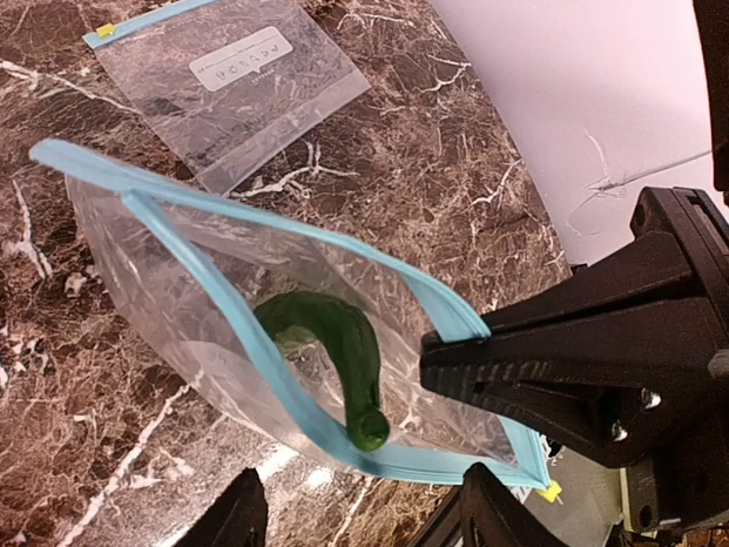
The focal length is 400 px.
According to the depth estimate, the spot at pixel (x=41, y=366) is 180 mm from the camera.
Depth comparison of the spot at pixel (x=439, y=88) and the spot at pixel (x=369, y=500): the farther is the spot at pixel (x=439, y=88).
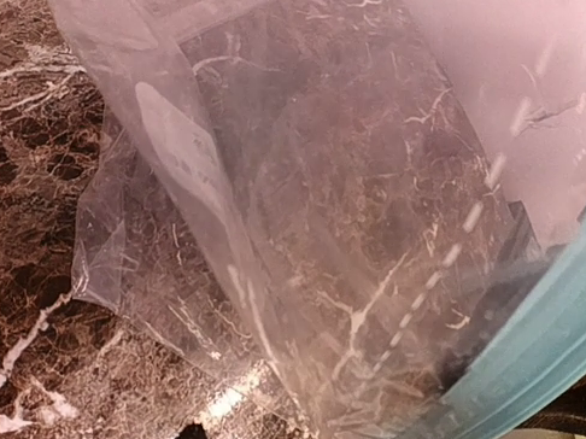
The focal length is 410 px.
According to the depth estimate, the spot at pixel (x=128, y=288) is 202 mm from the camera.
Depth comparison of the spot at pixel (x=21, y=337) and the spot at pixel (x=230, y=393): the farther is the spot at pixel (x=230, y=393).
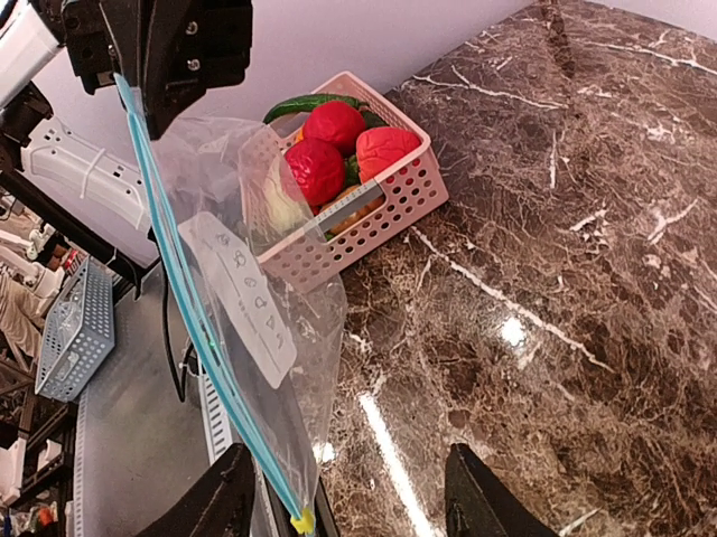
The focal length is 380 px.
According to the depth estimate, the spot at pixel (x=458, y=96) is 483 mm from the camera.
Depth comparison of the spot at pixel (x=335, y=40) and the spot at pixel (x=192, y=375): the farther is the spot at pixel (x=335, y=40).
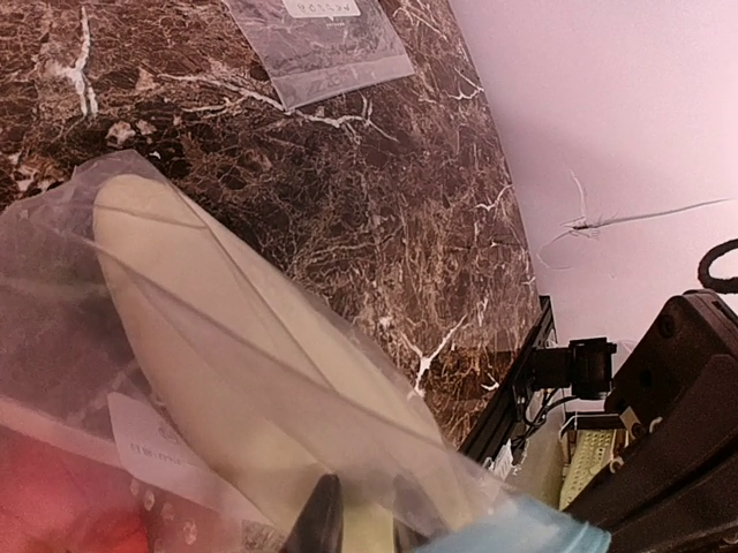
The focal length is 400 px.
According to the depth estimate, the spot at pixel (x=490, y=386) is 449 mm from the camera.
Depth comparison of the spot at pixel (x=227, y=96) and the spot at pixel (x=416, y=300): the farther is the spot at pixel (x=416, y=300).
